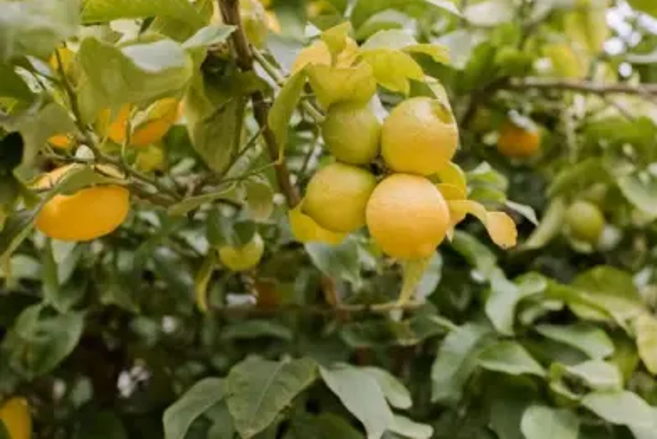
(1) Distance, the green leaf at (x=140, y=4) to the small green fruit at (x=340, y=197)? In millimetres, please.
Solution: 214 mm.
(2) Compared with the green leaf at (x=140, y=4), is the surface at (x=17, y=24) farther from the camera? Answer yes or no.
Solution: No.
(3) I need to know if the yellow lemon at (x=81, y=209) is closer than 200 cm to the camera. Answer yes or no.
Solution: Yes.
